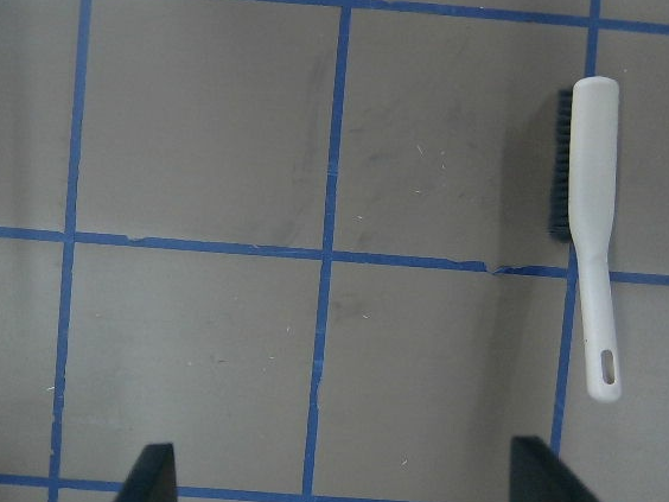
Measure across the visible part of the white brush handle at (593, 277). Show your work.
True size ≈ 26.9 cm
Edges: (593, 77), (594, 398)
Apparent size = √((594 − 593)² + (398 − 77)²) = 321 px
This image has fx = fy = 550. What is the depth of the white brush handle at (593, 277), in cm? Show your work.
Distance = focal length × true size / apparent size = 550 × 26.9 / 321 = 46.1 cm
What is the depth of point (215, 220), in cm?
51.9
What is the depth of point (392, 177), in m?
0.520
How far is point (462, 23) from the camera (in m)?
0.514
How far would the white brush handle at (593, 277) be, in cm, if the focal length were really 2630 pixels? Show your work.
Distance = focal length × true size / apparent size = 2630 × 26.9 / 321 = 220.4 cm
